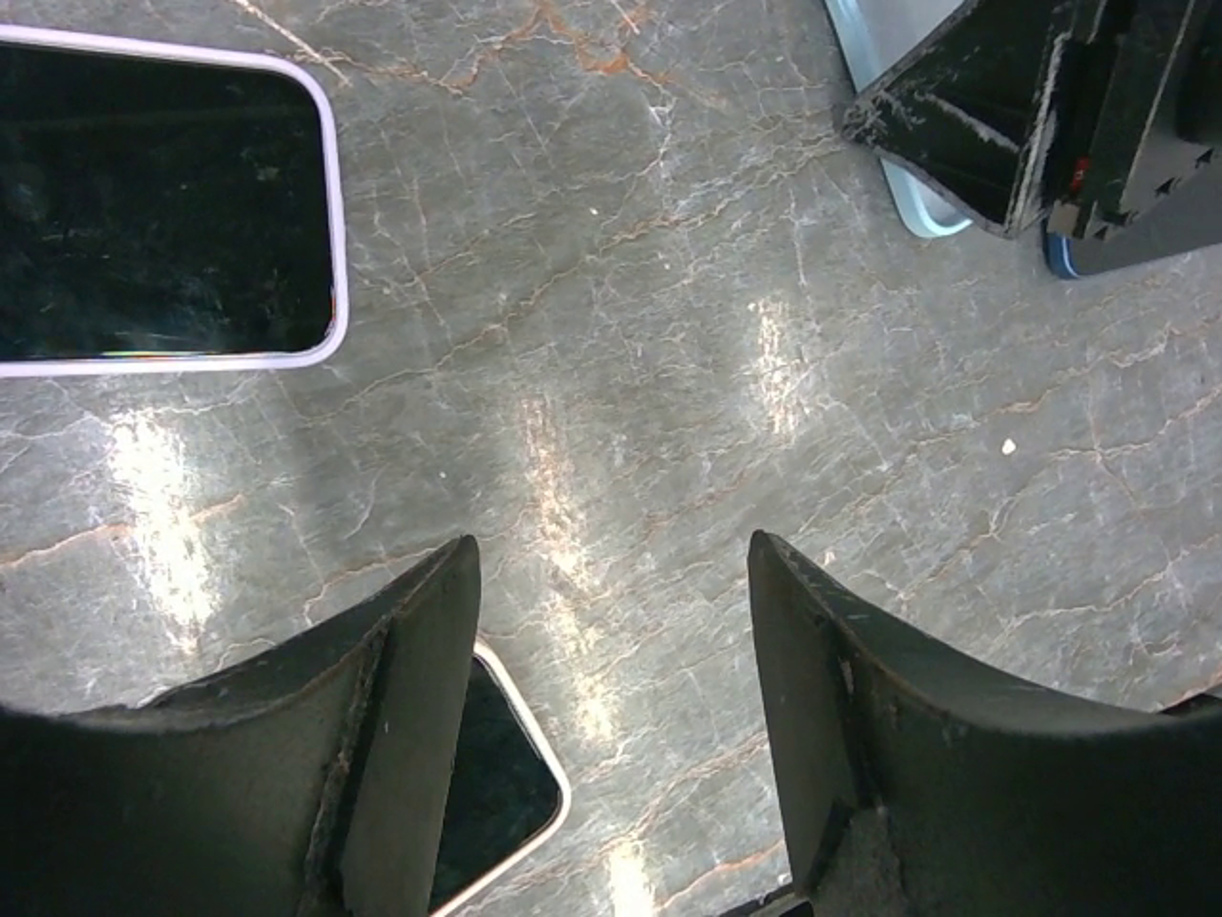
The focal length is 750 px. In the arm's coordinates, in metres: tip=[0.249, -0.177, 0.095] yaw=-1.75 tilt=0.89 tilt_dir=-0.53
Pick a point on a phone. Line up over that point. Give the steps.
Phone: at (172, 205)
Where the gripper would land: (508, 509)
Gap right in the picture ≈ -0.084 m
Gap up in the picture ≈ 0.079 m
Picture right, in the arm's axes = (cos(yaw), sin(yaw)) = (cos(-1.75), sin(-1.75)) = (-0.178, -0.984)
Picture up, in the arm's axes = (-sin(yaw), cos(yaw)) = (0.984, -0.178)
Move = gap right × picture right + gap up × picture up = -0.084 × (-0.178, -0.984) + 0.079 × (0.984, -0.178) = (0.093, 0.069) m
Target = tip + move = (0.249, -0.177) + (0.093, 0.069) = (0.342, -0.108) m
Distance to move = √(0.093² + 0.069²) = 0.116 m
Lined up to begin with (within 0.02 m)? 0.116 ≥ 0.02, so no
